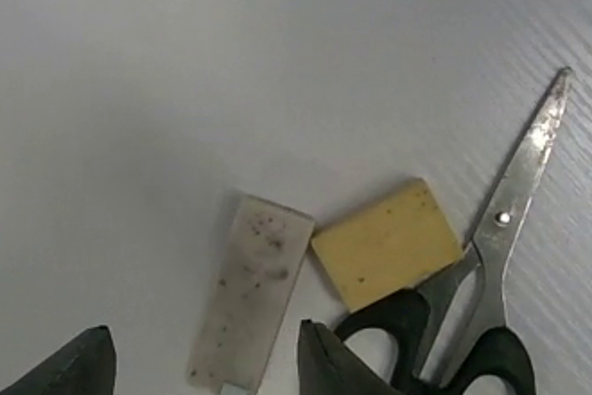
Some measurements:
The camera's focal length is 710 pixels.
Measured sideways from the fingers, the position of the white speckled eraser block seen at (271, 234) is 1.7 centimetres right.
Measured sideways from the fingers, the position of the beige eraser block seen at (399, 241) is 4.8 centimetres right.
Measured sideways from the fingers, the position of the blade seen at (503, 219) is 7.5 centimetres right.
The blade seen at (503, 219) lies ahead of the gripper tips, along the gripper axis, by 3.9 centimetres.
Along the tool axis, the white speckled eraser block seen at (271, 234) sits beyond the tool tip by 4.2 centimetres.
